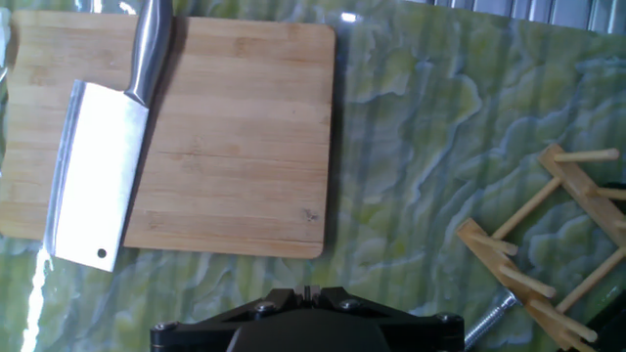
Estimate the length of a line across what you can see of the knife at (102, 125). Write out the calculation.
True size ≈ 8.0 cm
Edge pixels: (66, 117), (143, 136)
Size in pixels = sqrt((143 - 66)^2 + (136 - 117)^2) = 79 px
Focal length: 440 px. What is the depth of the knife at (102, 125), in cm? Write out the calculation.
Distance = focal length * true size / size in pixels = 440 * 8.0 / 79 = 44.6 cm
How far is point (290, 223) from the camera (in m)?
0.447
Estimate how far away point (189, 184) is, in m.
0.451
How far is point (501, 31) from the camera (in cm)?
45.2
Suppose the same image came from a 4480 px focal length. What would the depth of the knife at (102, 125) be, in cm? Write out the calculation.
Distance = focal length * true size / size in pixels = 4480 * 8.0 / 79 = 453.7 cm
